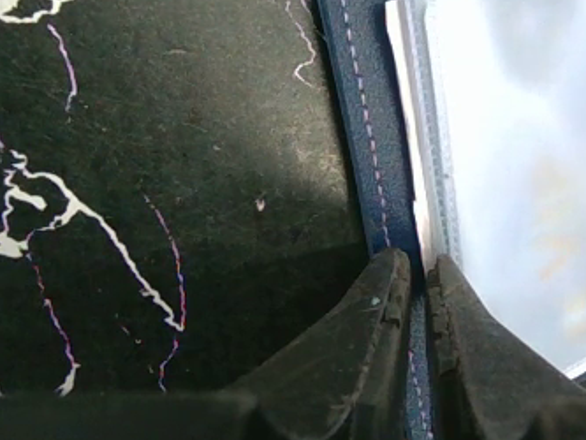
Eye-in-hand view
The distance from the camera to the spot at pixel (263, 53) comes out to 5.3 inches.
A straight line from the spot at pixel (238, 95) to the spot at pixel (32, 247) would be 1.6 inches long.
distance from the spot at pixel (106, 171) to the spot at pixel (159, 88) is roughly 0.6 inches
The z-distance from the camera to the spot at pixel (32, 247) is 5.3 inches.
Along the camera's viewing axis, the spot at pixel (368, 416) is 3.2 inches out.
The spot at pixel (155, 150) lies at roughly 5.3 inches from the camera.
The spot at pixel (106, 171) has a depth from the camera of 5.2 inches.
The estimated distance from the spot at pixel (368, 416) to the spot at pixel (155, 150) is 2.7 inches.
